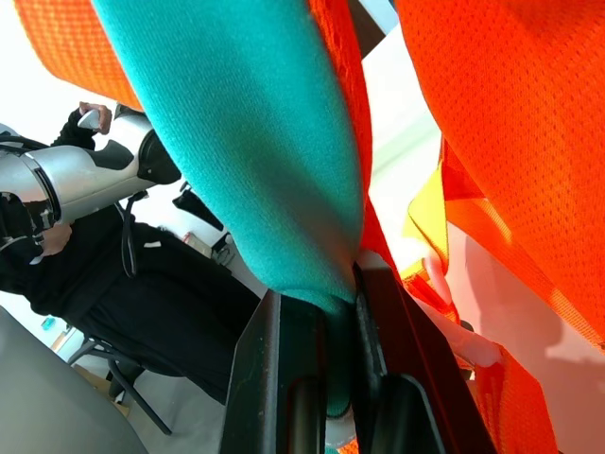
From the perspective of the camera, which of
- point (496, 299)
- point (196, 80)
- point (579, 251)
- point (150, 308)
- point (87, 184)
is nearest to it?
point (196, 80)

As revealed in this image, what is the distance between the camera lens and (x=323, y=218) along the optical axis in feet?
0.223

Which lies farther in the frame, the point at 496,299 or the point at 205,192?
the point at 496,299

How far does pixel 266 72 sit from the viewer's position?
62 millimetres

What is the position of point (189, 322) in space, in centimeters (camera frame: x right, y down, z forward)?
(-25.4, 22.5, 87.7)

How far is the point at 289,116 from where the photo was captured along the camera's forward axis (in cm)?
6.4

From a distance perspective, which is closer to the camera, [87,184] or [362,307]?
[362,307]

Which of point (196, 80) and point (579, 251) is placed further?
point (579, 251)

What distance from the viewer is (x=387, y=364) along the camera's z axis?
58mm

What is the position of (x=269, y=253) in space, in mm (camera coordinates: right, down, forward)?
(-5, 5, 64)

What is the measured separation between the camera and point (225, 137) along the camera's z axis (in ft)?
0.201

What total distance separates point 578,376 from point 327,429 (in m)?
0.140

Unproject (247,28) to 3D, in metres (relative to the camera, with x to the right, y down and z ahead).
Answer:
(-0.008, -0.032, 0.061)

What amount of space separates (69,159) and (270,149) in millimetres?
298

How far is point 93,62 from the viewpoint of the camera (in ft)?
0.235

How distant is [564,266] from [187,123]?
111 mm

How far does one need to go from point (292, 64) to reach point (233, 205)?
2.6cm

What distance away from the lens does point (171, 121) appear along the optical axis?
0.061m

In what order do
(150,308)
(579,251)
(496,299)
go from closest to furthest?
(579,251), (496,299), (150,308)

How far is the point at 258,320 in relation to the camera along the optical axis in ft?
0.211

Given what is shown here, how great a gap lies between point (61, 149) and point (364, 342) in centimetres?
32.5

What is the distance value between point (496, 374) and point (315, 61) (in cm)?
10.8

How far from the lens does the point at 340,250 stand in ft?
0.227
